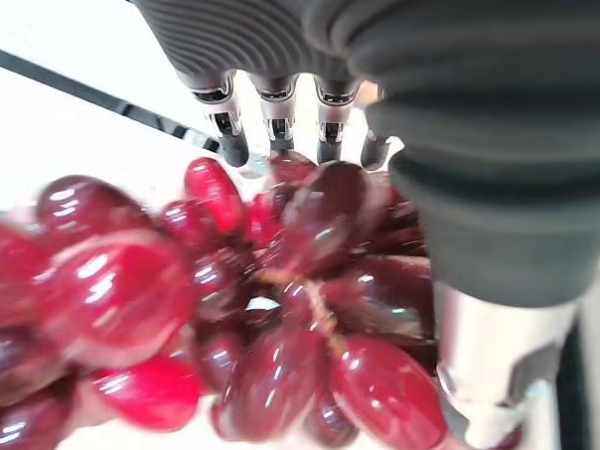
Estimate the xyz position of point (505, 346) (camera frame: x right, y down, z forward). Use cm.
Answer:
(4.1, 2.4, 6.1)

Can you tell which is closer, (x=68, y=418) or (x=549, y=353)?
(x=549, y=353)

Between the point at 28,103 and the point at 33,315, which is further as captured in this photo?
the point at 28,103

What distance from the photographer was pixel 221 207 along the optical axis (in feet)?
0.360

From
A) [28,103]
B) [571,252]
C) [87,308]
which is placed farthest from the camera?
[28,103]

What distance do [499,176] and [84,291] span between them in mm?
85

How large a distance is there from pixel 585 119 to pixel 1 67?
0.183m

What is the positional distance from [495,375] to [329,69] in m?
0.083

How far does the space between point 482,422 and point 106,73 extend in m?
0.181

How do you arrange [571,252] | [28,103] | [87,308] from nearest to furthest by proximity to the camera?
[571,252] < [87,308] < [28,103]

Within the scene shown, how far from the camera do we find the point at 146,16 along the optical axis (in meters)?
0.071

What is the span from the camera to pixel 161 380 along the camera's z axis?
3.33 inches

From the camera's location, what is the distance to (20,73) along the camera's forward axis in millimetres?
128

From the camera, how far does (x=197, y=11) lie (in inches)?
2.55

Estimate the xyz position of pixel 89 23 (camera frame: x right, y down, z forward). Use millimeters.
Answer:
(-90, -86, 140)

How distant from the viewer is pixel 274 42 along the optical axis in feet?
0.229

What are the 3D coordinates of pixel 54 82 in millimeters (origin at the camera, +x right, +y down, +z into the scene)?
(-99, -57, 131)

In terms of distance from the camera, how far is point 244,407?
0.088 meters

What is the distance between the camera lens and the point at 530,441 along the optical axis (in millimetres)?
99

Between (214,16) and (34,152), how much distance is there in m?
0.103

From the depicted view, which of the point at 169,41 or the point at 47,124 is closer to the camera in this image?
the point at 169,41

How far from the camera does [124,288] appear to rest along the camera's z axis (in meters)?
0.076
